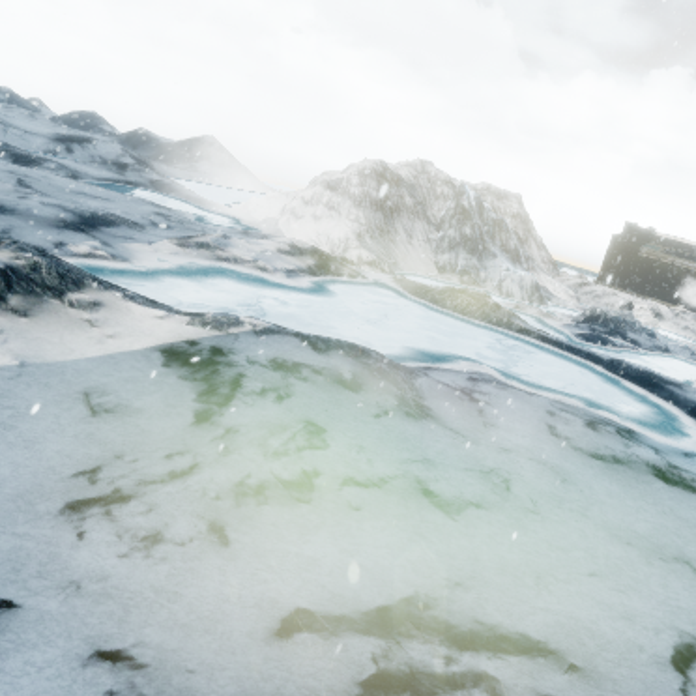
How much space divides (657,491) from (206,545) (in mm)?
8137

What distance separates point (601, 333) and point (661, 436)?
517 inches

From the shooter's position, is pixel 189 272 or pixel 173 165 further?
pixel 173 165

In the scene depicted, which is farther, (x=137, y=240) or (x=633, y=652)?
(x=137, y=240)

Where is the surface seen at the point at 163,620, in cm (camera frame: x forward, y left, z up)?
(549, 154, -233)

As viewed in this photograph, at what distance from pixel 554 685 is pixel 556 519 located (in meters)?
3.60

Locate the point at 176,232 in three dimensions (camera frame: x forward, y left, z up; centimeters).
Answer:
(2521, 670, 467)

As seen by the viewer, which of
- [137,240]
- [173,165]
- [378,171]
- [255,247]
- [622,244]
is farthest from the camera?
[173,165]

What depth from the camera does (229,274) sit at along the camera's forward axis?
833 inches

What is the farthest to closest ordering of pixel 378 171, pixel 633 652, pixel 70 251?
1. pixel 378 171
2. pixel 70 251
3. pixel 633 652

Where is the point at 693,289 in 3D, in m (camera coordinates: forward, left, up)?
(37.84, -23.57, 4.03)

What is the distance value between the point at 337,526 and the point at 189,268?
14.6 metres

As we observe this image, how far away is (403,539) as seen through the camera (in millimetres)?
7499

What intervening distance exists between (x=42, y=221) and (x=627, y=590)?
19.2m

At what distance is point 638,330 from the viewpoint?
89.7 ft

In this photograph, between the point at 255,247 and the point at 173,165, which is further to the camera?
the point at 173,165

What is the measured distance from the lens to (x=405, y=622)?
5.94 metres

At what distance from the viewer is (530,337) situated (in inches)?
867

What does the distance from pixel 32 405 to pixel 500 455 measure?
7208 mm

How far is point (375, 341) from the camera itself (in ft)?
58.2

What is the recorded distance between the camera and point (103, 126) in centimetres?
7727

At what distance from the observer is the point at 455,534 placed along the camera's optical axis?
7806 millimetres

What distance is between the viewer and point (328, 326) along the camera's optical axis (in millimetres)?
18299
